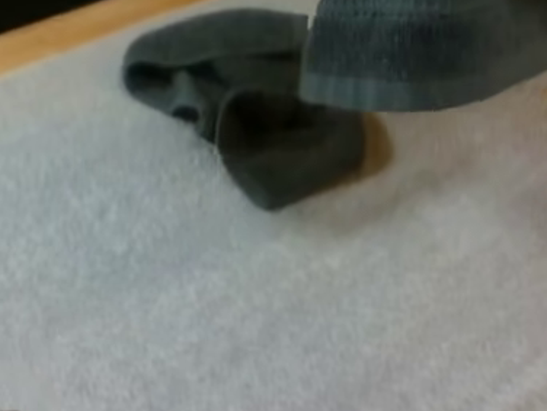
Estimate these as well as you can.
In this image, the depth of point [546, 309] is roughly 53.8 centimetres.
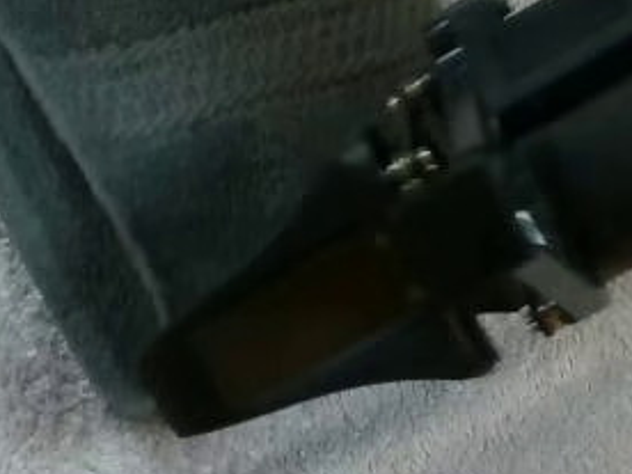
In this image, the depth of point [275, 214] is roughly 37.1 centimetres.
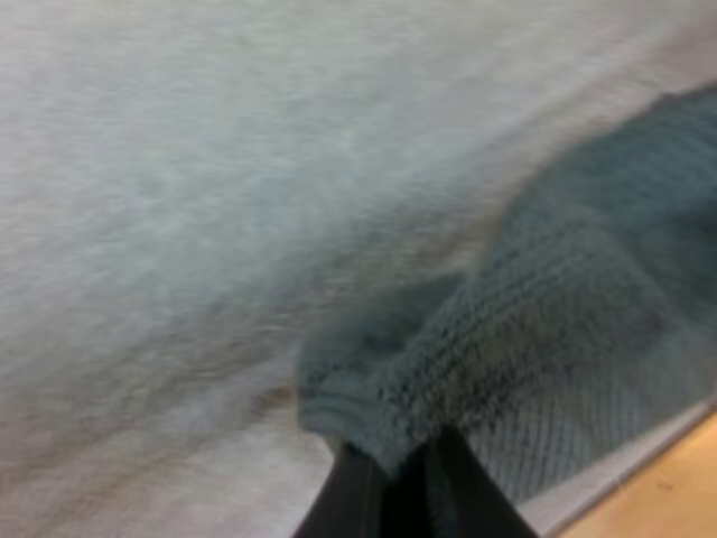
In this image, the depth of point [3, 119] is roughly 31.5 centimetres.
